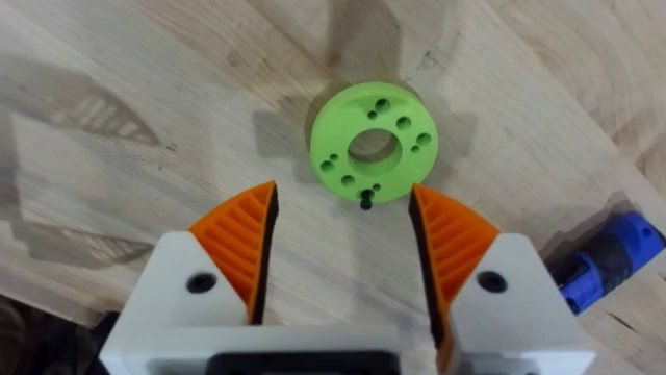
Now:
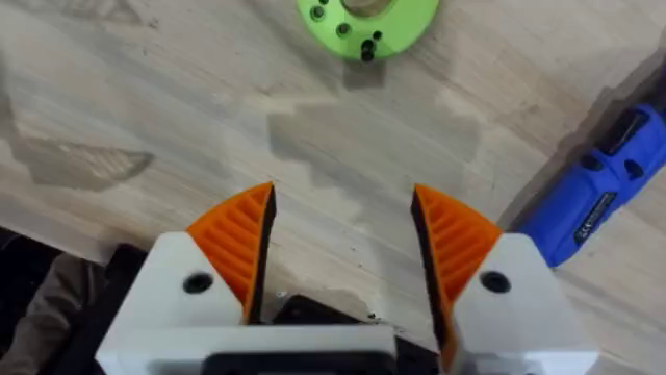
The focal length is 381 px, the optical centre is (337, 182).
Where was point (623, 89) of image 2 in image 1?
[573, 234]
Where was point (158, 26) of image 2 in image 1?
[176, 150]
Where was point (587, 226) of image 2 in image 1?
hidden
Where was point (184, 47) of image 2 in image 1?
[198, 167]
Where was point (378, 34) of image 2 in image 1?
[377, 186]
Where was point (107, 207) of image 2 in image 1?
[101, 282]
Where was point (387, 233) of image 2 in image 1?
[361, 320]
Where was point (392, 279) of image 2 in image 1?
hidden
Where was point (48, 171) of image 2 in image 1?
[47, 249]
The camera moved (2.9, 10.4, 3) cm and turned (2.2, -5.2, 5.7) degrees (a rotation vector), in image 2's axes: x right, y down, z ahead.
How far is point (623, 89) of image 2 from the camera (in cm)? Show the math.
In image 1: (573, 234)
Lens distortion: small
Corrected for the turn = (573, 234) rotated by (-2.2, 5.2, -5.7) degrees = (630, 226)
Disparity in y = 226 − 89 = 137 px
Pixels from centre = 226 − 182 = 44 px
Depth = (focal length × move down − pixels from centre × move ahead) / disparity = (381 × 10.4 − 44 × 3) / 137 = (3962.4 − 132) / 137 = 3830.4 / 137 = 28.0 cm
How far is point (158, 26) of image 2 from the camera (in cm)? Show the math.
In image 1: (176, 150)
Lens distortion: small
Corrected for the turn = (176, 150) rotated by (-2.2, 5.2, -5.7) degrees = (214, 179)
Disparity in y = 179 − 26 = 153 px
Pixels from centre = 179 − 182 = -3 px
Depth = (focal length × move down − pixels from centre × move ahead) / disparity = (381 × 10.4 − (-3) × 3) / 153 = (3962.4 − (-9)) / 153 = 3971.4 / 153 = 26.0 cm
